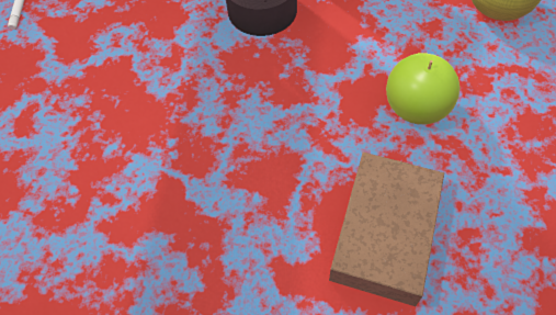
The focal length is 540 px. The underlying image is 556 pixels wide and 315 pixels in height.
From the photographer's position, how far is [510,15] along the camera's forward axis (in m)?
0.534

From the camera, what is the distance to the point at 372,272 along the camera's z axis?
411 millimetres

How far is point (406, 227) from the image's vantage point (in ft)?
1.399

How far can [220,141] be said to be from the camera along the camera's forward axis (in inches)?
19.95

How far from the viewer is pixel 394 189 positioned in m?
0.442

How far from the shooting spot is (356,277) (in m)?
0.410

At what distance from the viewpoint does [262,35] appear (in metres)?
0.566

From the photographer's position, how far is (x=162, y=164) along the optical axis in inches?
19.59

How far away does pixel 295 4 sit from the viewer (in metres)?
0.561
